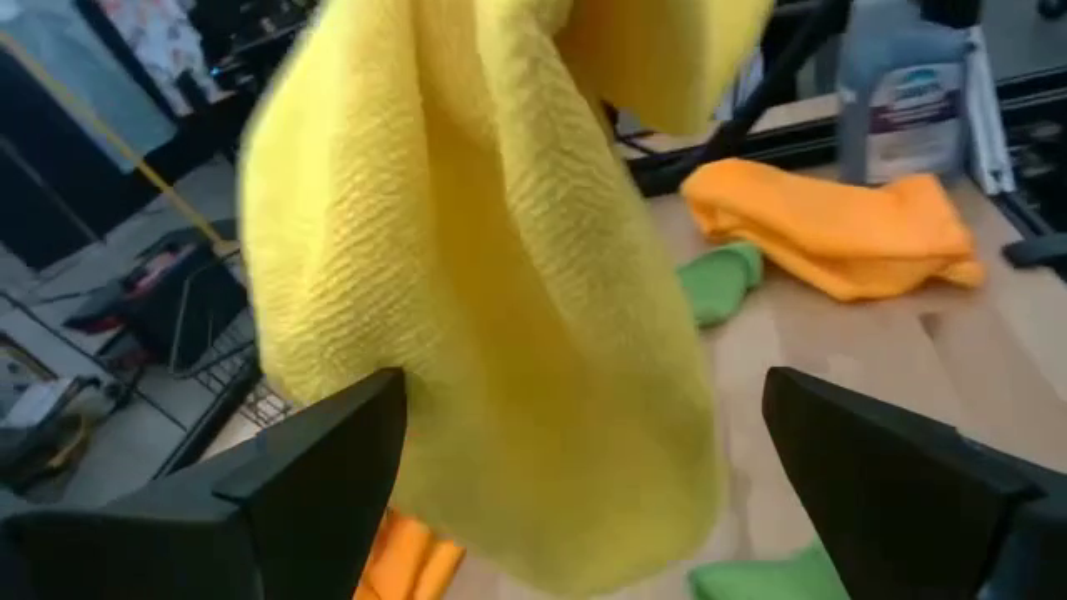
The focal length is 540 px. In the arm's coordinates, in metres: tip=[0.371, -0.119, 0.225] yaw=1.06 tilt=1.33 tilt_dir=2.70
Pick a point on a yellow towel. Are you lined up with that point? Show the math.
Yellow towel: pixel (457, 259)
Going straight down, the gripper lands at: (616, 484)
Error right in the image ≈ -0.019 m
Error up in the image ≈ 0.016 m
Image right, in the arm's axes = (cos(yaw), sin(yaw)) = (cos(1.06), sin(1.06)) = (0.489, 0.872)
Image up, in the arm's axes = (-sin(yaw), cos(yaw)) = (-0.872, 0.489)
Move = error right · image right + error up · image up = -0.019 · (0.489, 0.872) + 0.016 · (-0.872, 0.489) = (-0.023, -0.009) m
Target = tip + move = (0.371, -0.119) + (-0.023, -0.009) = (0.348, -0.128) m
Length of the move = √((-0.023)² + (-0.009)²) = 0.025 m
Lined up (within 0.02 m)? 0.025 ≥ 0.02, so no
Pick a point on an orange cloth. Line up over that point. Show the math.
Orange cloth: pixel (864, 240)
Going straight down, the gripper lands at: (616, 484)
Error right in the image ≈ 0.203 m
Error up in the image ≈ 0.301 m
Image right, in the arm's axes = (cos(yaw), sin(yaw)) = (cos(1.06), sin(1.06)) = (0.489, 0.872)
Image up, in the arm's axes = (-sin(yaw), cos(yaw)) = (-0.872, 0.489)
Move = error right · image right + error up · image up = 0.203 · (0.489, 0.872) + 0.301 · (-0.872, 0.489) = (-0.163, 0.324) m
Target = tip + move = (0.371, -0.119) + (-0.163, 0.324) = (0.208, 0.205) m
Length of the move = √((-0.163)² + 0.324²) = 0.363 m
Lined up before moving (within 0.02 m)? 0.363 ≥ 0.02, so no
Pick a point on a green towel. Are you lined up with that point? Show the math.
Green towel: pixel (802, 567)
Going straight down, the gripper lands at: (616, 484)
Error right in the image ≈ 0.068 m
Error up in the image ≈ 0.075 m (measured in the arm's xy plane; from this camera angle, the point appears below the landing spot)
Image right, in the arm's axes = (cos(yaw), sin(yaw)) = (cos(1.06), sin(1.06)) = (0.489, 0.872)
Image up, in the arm's axes = (-sin(yaw), cos(yaw)) = (-0.872, 0.489)
Move = error right · image right + error up · image up = 0.068 · (0.489, 0.872) + 0.075 · (-0.872, 0.489) = (-0.032, 0.096) m
Target = tip + move = (0.371, -0.119) + (-0.032, 0.096) = (0.339, -0.023) m
Length of the move = √((-0.032)² + 0.096²) = 0.101 m
Lined up (within 0.02 m)? 0.101 ≥ 0.02, so no
